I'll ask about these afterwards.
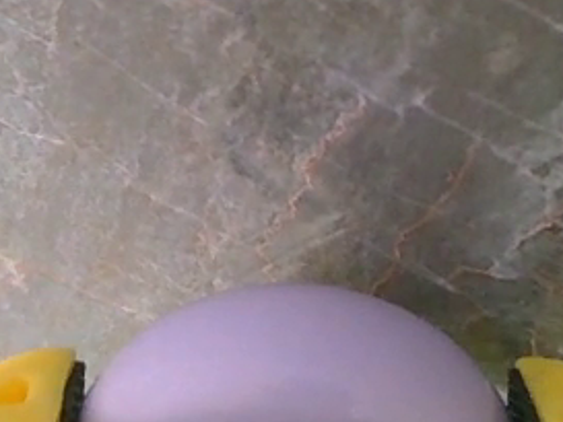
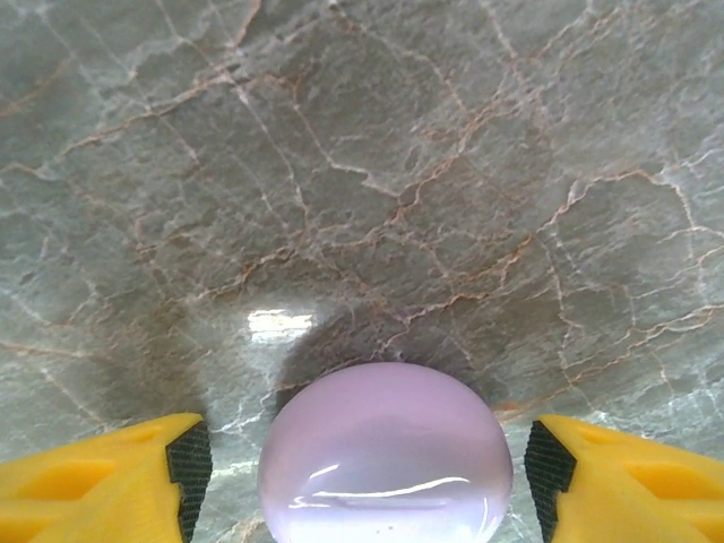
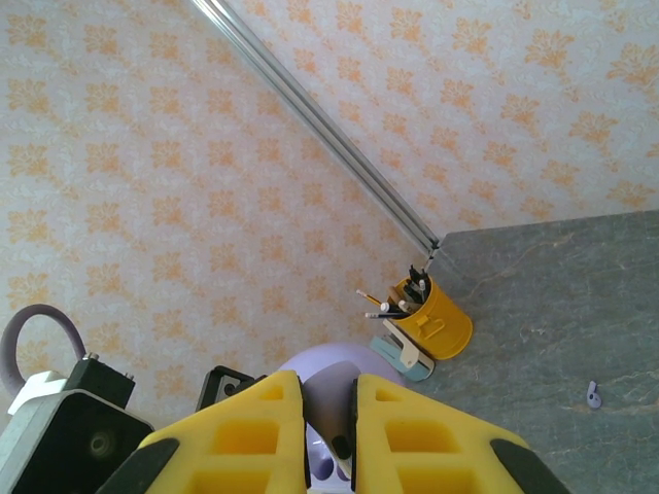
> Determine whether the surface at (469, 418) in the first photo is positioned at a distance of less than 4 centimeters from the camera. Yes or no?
no
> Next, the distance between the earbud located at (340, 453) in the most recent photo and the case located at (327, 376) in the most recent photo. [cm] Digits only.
1.7
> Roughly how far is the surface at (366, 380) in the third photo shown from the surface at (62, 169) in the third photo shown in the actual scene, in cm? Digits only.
67.4
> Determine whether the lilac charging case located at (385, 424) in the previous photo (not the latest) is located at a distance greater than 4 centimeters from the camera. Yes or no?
yes
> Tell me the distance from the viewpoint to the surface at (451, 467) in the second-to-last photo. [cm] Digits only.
7.8
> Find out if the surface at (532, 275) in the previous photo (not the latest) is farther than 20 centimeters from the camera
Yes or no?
no
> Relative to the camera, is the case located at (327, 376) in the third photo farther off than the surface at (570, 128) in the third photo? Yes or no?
no
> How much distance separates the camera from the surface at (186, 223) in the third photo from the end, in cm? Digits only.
10.9
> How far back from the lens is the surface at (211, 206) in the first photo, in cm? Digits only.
10.2
